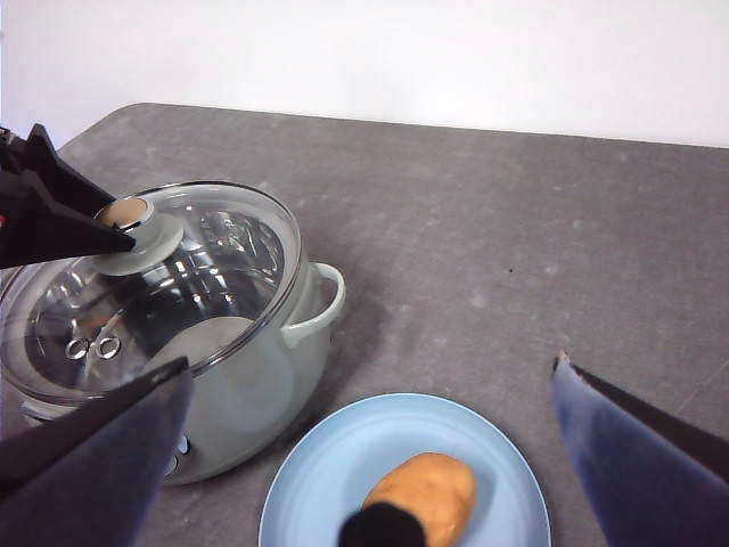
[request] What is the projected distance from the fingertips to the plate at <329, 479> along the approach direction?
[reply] around 203 millimeters
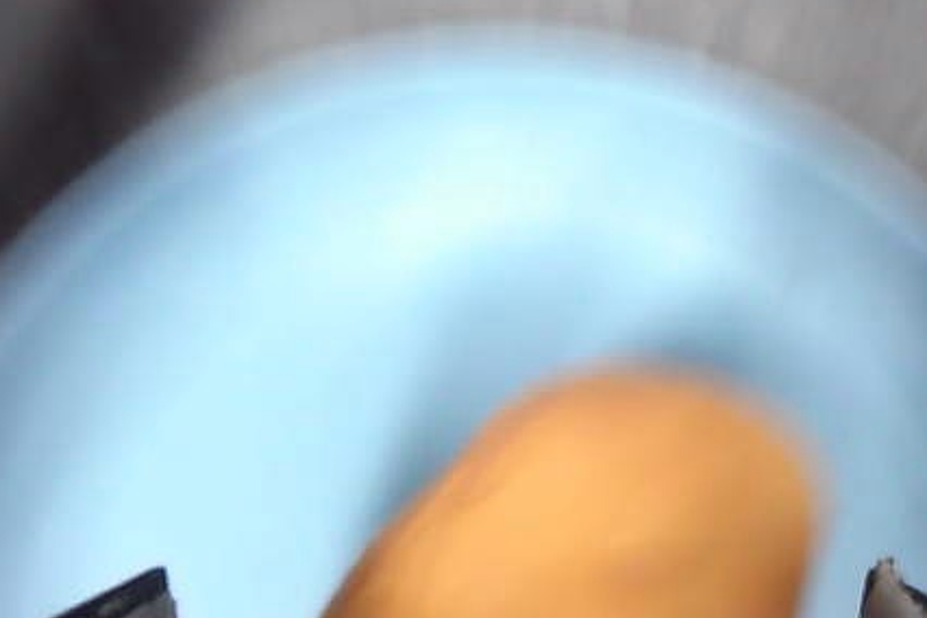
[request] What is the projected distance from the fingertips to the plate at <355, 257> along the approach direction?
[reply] around 64 millimeters
